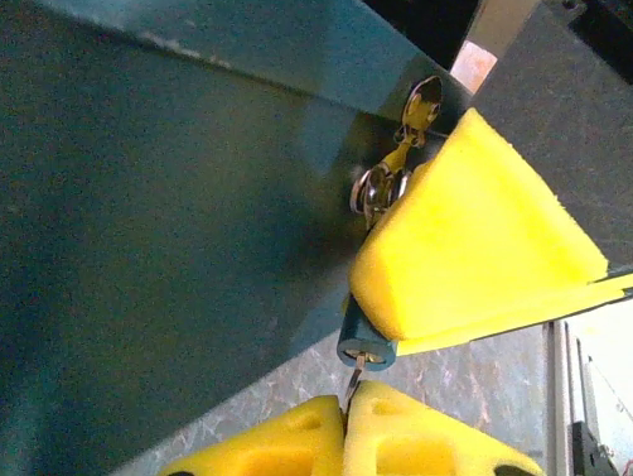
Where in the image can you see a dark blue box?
(130, 201)

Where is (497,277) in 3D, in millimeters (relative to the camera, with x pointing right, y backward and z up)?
(30, -81, -6)

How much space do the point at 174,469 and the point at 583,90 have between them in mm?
90

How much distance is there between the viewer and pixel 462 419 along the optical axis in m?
0.323

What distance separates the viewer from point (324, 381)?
0.243 metres

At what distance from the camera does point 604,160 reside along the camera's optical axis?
0.081 m

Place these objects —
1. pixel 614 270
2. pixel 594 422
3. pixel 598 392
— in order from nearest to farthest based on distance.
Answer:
pixel 614 270
pixel 594 422
pixel 598 392

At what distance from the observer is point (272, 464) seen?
73mm

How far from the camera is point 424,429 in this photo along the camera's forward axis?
74mm

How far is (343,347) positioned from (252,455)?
31 mm

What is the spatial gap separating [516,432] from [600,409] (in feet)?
0.892

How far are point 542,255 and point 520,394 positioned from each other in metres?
0.392

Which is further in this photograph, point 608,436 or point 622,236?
point 608,436

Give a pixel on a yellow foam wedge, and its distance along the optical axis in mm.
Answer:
(473, 245), 82 mm

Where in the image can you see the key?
(351, 392)

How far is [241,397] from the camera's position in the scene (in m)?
0.201

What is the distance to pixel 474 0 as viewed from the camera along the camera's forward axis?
0.134m

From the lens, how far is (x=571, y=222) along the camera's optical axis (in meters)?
0.077

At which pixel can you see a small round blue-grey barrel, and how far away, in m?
[367, 349], 0.097 m

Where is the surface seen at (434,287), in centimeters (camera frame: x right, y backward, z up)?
(2.1, -8.6, -0.9)

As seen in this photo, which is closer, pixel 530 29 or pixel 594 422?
pixel 530 29
